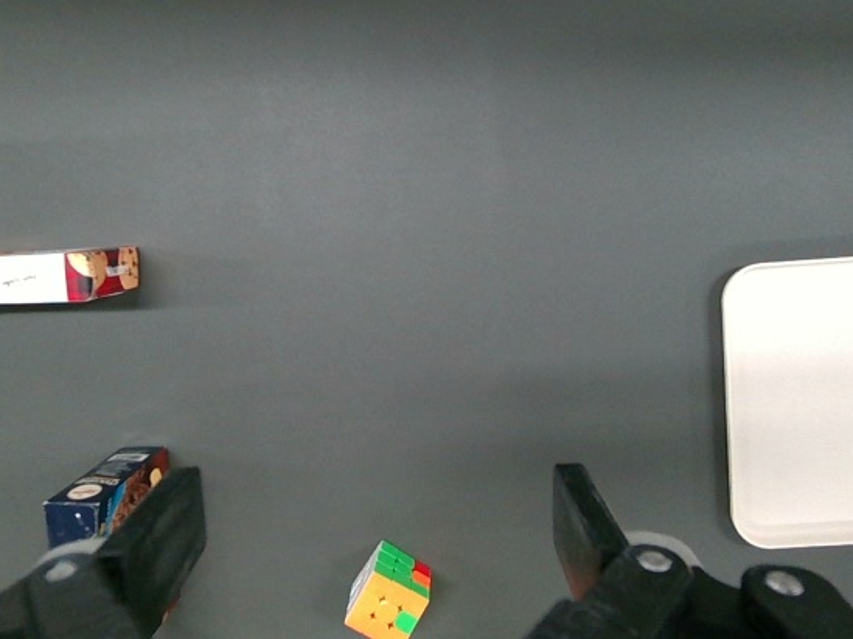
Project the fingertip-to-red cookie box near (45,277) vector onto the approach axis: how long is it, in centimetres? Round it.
33
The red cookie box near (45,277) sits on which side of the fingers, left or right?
left
